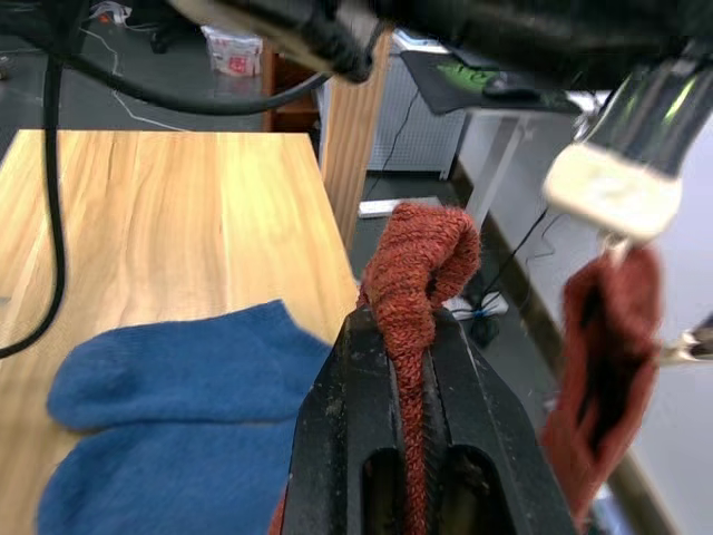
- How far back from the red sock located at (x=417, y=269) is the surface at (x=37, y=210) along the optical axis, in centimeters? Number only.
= 31.2
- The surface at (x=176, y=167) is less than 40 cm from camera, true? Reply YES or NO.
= NO
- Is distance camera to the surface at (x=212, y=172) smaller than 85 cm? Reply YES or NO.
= YES
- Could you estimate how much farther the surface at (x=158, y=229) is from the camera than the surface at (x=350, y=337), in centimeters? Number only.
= 32.6
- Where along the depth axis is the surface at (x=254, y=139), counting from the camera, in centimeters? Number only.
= 54.4
